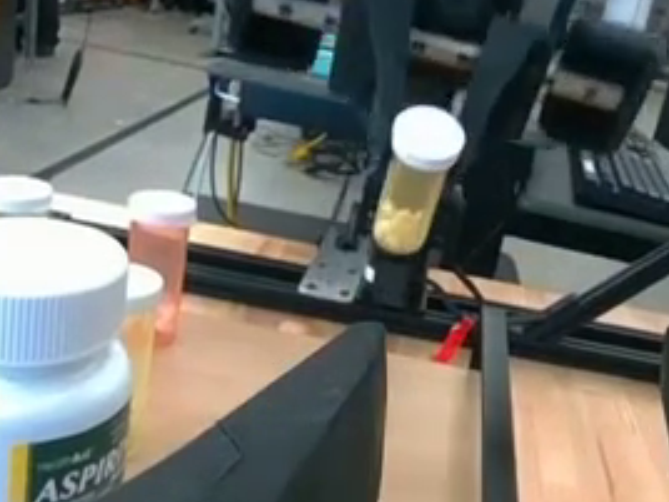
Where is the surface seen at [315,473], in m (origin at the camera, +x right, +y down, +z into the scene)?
(-0.001, 0.019, 0.073)

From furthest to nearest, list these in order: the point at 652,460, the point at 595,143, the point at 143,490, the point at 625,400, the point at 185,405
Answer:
the point at 625,400, the point at 652,460, the point at 595,143, the point at 185,405, the point at 143,490

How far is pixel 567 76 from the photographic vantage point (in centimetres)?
35.5

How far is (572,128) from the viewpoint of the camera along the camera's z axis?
368 mm

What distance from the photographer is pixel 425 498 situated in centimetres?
28.2

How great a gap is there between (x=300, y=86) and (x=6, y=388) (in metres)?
0.882

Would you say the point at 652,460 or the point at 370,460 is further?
the point at 652,460

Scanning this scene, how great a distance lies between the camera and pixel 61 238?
0.675 ft

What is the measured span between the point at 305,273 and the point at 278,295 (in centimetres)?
4.6

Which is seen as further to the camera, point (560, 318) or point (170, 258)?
point (560, 318)

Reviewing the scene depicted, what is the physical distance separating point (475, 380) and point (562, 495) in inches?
8.85

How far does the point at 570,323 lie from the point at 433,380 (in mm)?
391

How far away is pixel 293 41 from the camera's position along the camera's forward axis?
1.204 feet

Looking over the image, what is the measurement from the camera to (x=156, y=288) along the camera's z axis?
26.5 cm

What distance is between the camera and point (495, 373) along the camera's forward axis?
1.002ft

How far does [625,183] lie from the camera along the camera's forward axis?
1006 millimetres

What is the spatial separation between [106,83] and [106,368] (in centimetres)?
484.0

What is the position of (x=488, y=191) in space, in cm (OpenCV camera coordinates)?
(19.5, -7.6, 100.4)

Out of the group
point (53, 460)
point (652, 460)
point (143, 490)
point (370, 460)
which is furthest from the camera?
point (652, 460)

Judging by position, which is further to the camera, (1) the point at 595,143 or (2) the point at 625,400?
(2) the point at 625,400

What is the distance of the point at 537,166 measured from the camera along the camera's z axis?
1.120 metres

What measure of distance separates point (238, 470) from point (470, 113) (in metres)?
0.263

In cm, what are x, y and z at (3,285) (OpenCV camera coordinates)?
(-6.9, 0.7, 18.3)
